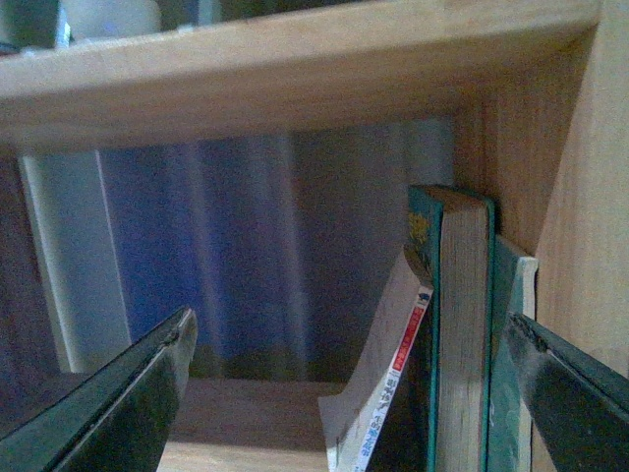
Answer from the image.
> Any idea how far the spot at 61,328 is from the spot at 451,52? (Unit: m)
0.686 m
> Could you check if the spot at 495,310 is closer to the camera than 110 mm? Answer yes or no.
No
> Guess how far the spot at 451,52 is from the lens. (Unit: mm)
154 mm
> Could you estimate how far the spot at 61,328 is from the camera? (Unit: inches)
24.4 in
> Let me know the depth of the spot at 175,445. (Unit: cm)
42.9 cm
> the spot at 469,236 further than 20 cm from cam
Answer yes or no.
Yes
